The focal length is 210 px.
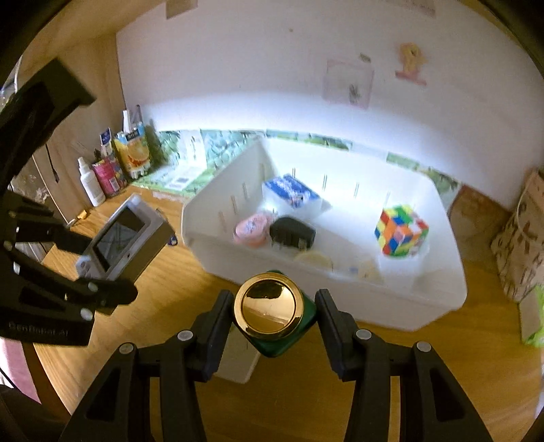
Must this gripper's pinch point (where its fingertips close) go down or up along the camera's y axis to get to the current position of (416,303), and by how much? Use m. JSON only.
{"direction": "down", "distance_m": 0.019}

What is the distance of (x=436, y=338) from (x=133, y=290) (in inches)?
12.79

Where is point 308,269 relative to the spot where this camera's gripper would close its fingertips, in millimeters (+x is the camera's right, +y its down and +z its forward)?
(25, -14, 34)

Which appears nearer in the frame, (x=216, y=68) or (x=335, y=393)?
(x=335, y=393)

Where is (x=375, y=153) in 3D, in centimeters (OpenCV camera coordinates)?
(16.6, -14.5, 29.8)

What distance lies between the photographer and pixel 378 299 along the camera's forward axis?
0.534 feet

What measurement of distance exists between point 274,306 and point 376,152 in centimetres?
32.0

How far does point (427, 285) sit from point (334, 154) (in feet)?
0.81

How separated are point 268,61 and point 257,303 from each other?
1.155 feet

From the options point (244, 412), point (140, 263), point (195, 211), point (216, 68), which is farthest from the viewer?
point (216, 68)

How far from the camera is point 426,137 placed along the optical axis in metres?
0.24

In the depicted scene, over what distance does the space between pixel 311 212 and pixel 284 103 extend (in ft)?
0.63

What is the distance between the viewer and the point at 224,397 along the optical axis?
0.16 meters

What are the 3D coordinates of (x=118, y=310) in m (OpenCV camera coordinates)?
(-0.213, 0.095, 0.215)

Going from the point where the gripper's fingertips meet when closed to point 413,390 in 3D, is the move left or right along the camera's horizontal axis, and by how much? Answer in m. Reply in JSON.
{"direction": "right", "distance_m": 0.046}

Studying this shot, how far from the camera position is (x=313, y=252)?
0.865ft

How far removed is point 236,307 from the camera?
0.08 meters

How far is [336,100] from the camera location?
0.26m

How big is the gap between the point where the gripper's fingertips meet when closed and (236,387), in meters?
0.12

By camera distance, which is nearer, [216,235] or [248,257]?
[248,257]

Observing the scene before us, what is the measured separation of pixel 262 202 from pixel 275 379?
0.880 ft

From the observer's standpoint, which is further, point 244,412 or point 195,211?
point 195,211

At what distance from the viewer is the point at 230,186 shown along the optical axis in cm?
29.5

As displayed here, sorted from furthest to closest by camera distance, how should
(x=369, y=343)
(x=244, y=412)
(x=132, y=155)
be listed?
(x=132, y=155), (x=244, y=412), (x=369, y=343)

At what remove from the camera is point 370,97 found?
238 millimetres

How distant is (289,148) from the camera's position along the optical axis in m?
0.34

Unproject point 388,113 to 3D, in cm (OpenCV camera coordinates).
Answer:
(17.3, -19.4, 24.4)
